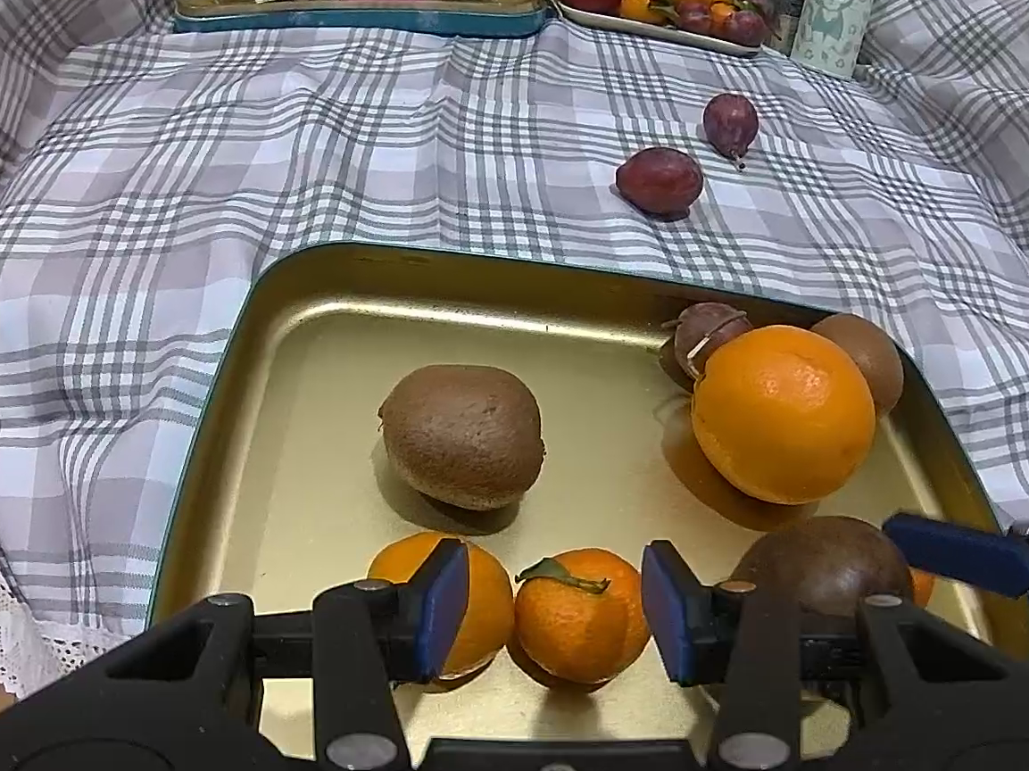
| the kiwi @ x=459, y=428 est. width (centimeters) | 5 |
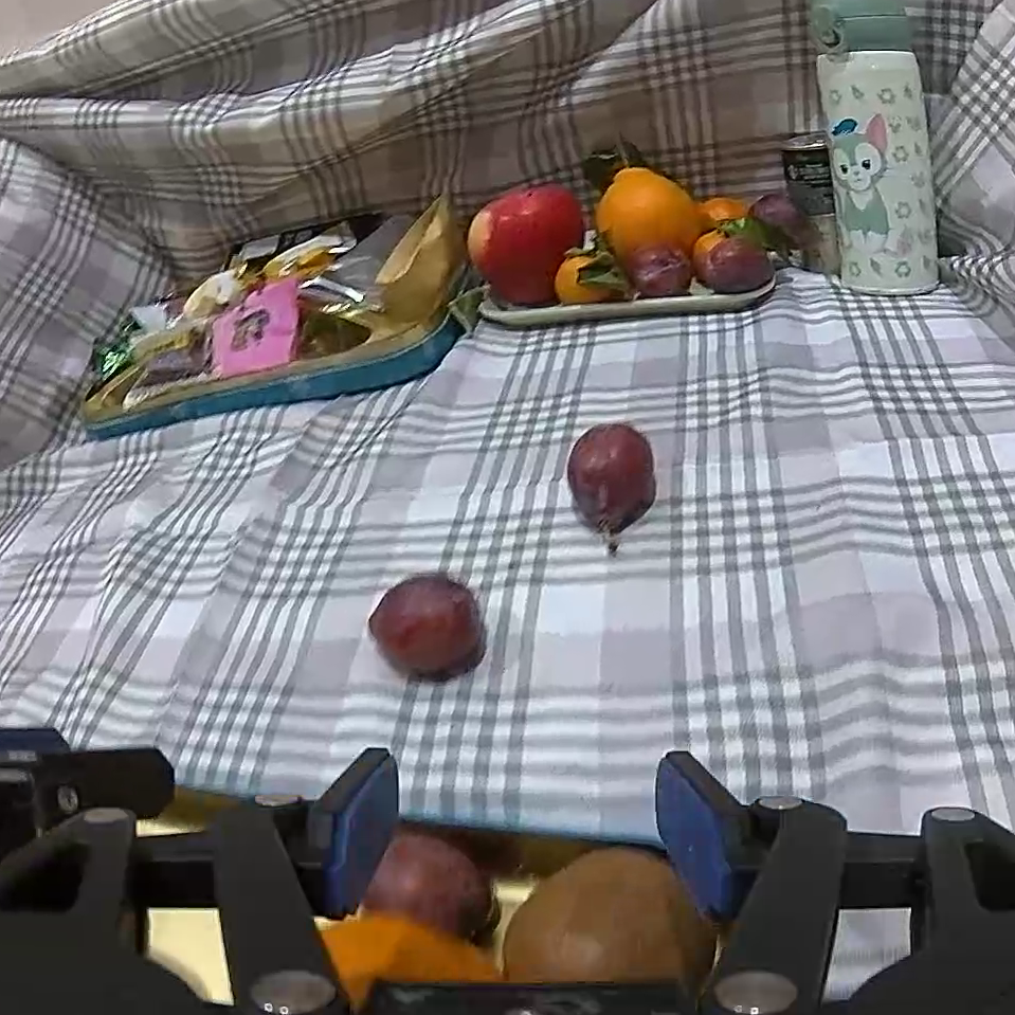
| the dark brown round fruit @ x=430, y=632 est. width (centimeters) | 4 |
